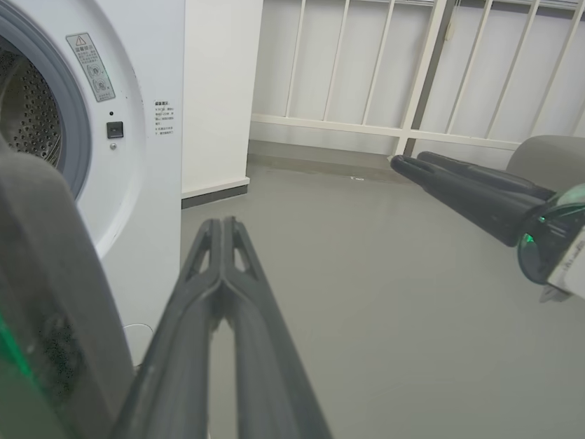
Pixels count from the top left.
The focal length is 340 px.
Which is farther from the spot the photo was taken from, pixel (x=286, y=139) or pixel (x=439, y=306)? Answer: Pixel (x=286, y=139)
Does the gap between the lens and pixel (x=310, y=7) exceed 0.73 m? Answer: Yes
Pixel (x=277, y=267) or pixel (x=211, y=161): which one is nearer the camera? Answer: Pixel (x=277, y=267)
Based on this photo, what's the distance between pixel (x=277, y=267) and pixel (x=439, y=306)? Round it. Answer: 0.4 m
